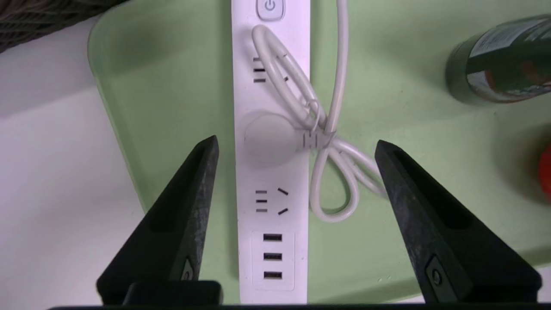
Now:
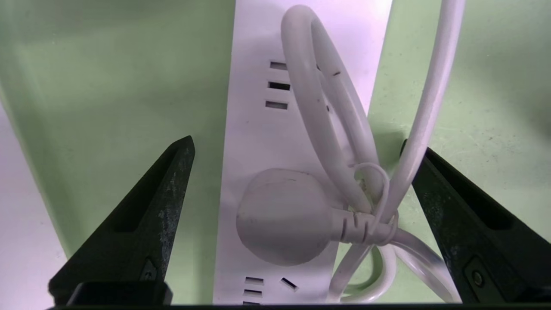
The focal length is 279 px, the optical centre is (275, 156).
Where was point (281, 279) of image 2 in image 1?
[277, 189]
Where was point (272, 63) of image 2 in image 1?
[254, 59]
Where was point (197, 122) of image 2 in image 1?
[217, 107]
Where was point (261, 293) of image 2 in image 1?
[266, 202]
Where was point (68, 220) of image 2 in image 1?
[139, 183]
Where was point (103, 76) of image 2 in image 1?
[159, 87]
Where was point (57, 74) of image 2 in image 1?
[132, 90]
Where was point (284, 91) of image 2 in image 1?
[262, 72]
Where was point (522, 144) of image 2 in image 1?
[422, 93]
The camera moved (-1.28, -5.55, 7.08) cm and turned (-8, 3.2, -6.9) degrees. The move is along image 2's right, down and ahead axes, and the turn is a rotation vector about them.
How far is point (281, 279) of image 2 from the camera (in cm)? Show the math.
In image 1: (277, 189)
Lens distortion: small
With the camera's turn undone = (277, 189) rotated by (8, -3.2, 6.9) degrees = (260, 149)
Shift in y = 149 − 279 = -130 px
Pixels from centre = 149 − 156 = -7 px
Depth = (focal length × move down − pixels from centre × move ahead) / shift = (279 × (-5.55) − (-7) × 7.08) / (-130) = (-1548.45 − (-49.56)) / (-130) = -1498.89 / (-130) = 11.5 cm
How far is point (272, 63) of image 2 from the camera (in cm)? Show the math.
In image 1: (254, 59)
Lens distortion: small
With the camera's turn undone = (254, 59) rotated by (8, -3.2, 6.9) degrees = (252, 9)
Shift in y = 9 − 63 = -54 px
Pixels from centre = 9 − 156 = -147 px
Depth = (focal length × move down − pixels from centre × move ahead) / shift = (279 × (-5.55) − (-147) × 7.08) / (-54) = (-1548.45 − (-1040.76)) / (-54) = -507.69 / (-54) = 9.4 cm
